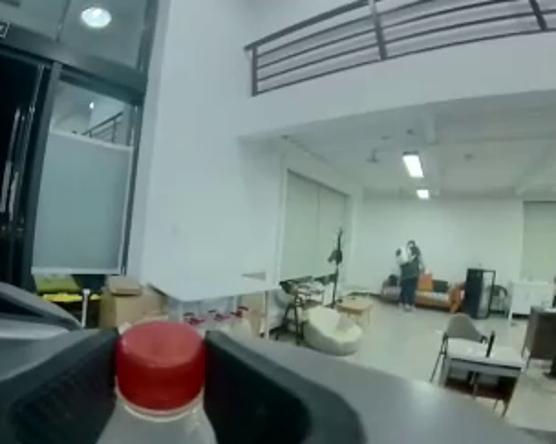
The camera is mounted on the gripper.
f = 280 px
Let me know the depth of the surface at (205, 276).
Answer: Roughly 9.6 feet.
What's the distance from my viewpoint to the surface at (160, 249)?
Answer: Roughly 7.8 feet.
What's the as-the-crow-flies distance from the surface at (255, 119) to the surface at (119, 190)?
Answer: Roughly 5.7 feet.
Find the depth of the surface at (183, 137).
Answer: Roughly 8.3 feet.
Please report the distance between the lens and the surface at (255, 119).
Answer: Roughly 10.2 feet.
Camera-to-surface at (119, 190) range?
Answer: Roughly 7.5 feet.
